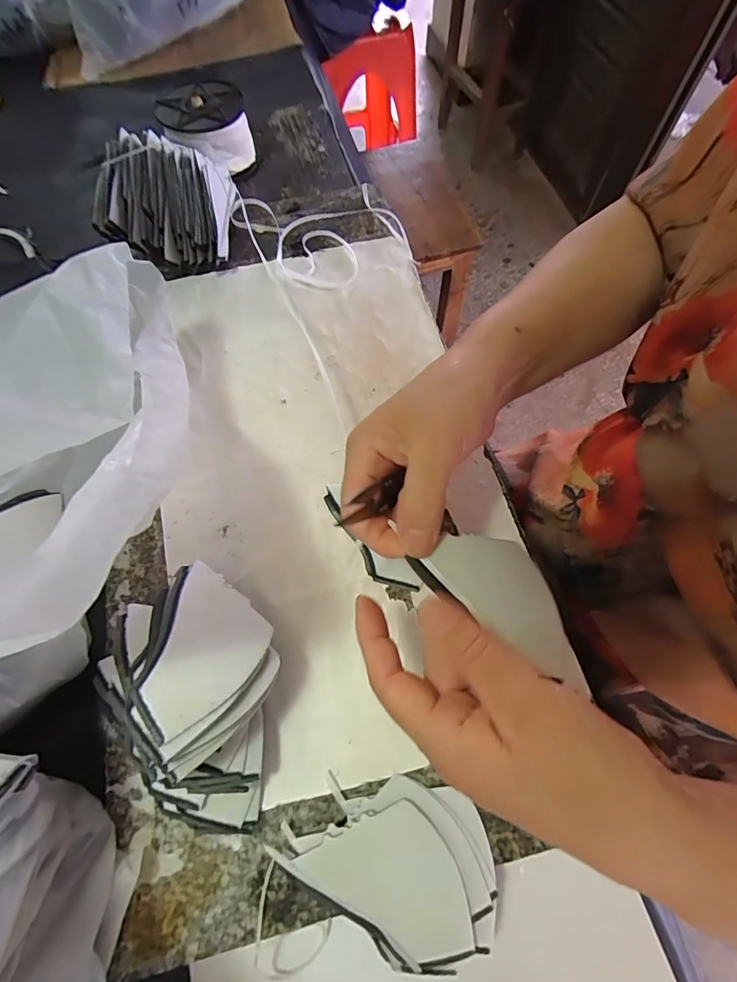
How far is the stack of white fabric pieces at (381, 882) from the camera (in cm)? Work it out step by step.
Endpoints: (271, 860), (494, 860)
Actual size ≈ 11.8 cm
Size in pixels = 494 - 271 = 223 px
Focal length ≈ 420 px
Distance = focal length · actual size / size in pixels = 420 · 11.8 / 223 = 22.2 cm
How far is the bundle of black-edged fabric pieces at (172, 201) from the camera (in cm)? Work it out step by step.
Endpoints: (165, 136), (165, 270)
Actual size ≈ 12.8 cm
Size in pixels = 270 - 136 = 134 px
Distance = focal length · actual size / size in pixels = 420 · 12.8 / 134 = 40.1 cm
